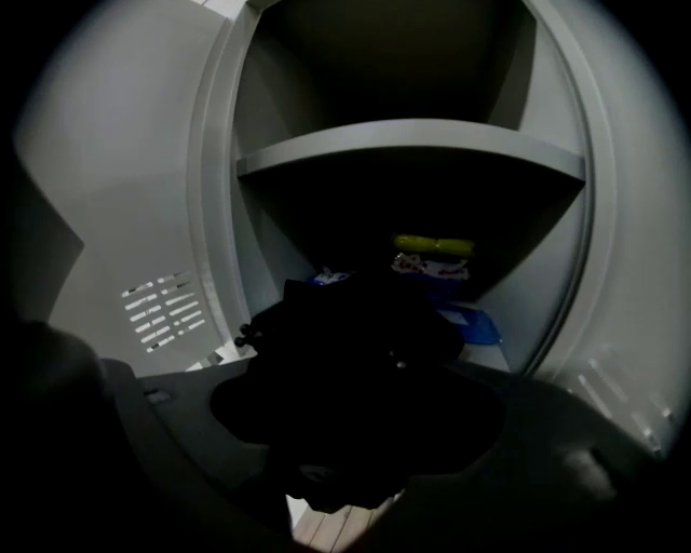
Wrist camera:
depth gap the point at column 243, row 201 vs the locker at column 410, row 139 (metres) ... 0.080
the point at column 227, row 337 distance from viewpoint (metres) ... 0.151
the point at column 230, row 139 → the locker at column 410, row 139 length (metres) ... 0.151
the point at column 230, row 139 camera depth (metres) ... 0.103
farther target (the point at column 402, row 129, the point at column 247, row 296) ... point at column 247, row 296
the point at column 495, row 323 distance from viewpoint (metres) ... 0.181
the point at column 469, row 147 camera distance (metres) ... 0.074
